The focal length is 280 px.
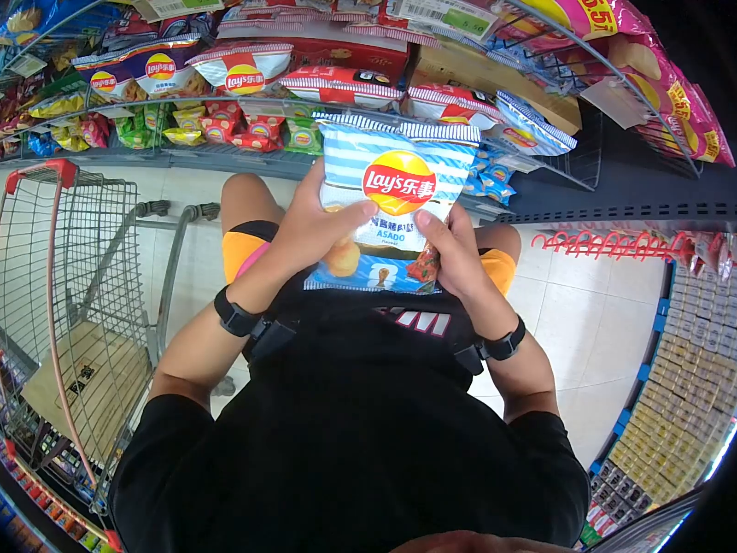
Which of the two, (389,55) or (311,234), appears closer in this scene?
(311,234)

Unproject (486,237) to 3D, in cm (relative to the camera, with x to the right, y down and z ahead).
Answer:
(26.0, -8.2, 57.9)

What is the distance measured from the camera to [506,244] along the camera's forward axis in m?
0.56

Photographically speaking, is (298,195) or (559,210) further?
(559,210)

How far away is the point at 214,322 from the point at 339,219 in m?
0.18

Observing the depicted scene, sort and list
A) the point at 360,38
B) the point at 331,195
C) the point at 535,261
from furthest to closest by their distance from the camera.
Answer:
the point at 535,261 → the point at 360,38 → the point at 331,195

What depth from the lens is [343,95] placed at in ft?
1.08

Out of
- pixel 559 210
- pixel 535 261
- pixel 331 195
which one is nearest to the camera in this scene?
pixel 331 195

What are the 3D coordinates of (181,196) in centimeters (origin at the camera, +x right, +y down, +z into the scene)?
(-74.2, -31.3, 91.9)

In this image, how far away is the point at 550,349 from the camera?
1127 mm

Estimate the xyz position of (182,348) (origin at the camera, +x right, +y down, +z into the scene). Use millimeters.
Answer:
(-214, 89, 272)

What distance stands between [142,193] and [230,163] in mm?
518

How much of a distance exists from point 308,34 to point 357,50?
9.7 cm

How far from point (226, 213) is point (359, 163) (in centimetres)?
35.8

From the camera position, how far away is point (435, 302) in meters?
0.49

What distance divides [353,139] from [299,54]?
1.192ft

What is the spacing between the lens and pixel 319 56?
16.05 inches

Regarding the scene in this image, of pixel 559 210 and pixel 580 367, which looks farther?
pixel 580 367

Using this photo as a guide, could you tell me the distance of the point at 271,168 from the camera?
2.443ft

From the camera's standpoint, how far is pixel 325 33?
0.36 metres

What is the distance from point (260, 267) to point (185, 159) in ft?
2.44

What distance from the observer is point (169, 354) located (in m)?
0.27

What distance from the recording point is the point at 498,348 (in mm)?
339
